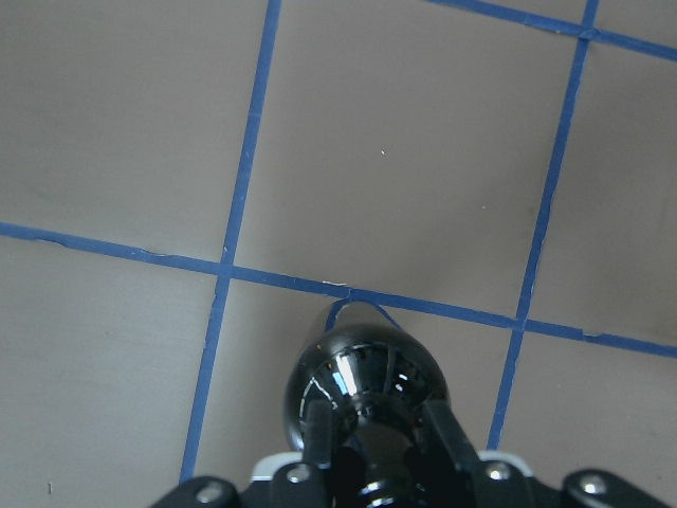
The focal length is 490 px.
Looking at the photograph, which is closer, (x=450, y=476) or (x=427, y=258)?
(x=450, y=476)

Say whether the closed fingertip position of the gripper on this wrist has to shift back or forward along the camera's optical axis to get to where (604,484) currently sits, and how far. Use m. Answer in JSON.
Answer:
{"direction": "back", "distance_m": 0.055}

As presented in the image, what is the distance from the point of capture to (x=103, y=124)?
36.9 centimetres

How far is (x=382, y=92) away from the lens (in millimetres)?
382

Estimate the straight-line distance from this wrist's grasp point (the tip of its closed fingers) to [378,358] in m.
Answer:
0.050

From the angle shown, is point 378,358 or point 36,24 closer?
point 378,358

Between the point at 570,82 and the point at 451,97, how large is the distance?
0.099 m

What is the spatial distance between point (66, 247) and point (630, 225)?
449mm

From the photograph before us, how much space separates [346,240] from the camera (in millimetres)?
386

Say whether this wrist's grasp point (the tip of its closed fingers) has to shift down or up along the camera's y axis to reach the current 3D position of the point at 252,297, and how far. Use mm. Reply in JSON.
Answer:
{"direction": "up", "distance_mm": 23}

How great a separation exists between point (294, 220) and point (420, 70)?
153mm

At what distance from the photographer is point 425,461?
15.2 centimetres

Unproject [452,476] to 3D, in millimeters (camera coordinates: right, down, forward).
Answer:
(28, 56, 123)

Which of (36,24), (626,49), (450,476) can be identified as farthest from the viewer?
(626,49)

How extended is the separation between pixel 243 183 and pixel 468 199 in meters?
0.178

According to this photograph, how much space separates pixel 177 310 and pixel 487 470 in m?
0.313

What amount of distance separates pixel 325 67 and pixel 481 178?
15.1 centimetres

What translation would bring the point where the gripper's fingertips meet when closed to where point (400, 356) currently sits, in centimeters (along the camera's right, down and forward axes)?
(1.3, -1.4, 5.0)

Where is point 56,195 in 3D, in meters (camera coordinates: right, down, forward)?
(-0.217, -0.044, 0.370)

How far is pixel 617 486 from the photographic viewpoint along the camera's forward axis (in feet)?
0.348

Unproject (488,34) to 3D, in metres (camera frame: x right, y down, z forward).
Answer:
(0.114, -0.172, 0.385)

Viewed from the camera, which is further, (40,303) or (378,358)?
(40,303)

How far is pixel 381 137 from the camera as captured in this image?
15.11 inches

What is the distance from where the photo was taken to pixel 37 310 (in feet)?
1.226

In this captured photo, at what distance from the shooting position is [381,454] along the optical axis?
0.148 meters

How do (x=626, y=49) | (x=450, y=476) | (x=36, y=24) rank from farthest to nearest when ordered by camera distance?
(x=626, y=49) → (x=36, y=24) → (x=450, y=476)

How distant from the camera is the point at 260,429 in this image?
391 millimetres
